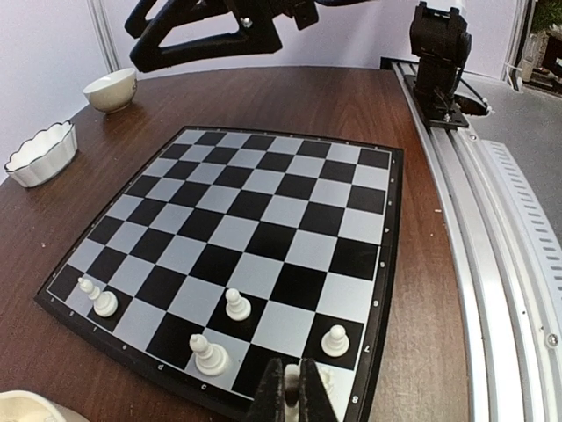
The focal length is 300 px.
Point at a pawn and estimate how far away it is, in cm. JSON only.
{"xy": [239, 308], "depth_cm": 17.3}
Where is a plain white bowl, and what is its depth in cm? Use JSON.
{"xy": [110, 92], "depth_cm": 44.4}
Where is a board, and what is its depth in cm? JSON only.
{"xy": [284, 219], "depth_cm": 23.5}
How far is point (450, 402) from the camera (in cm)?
14.0
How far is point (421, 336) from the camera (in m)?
0.175
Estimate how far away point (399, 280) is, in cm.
20.7
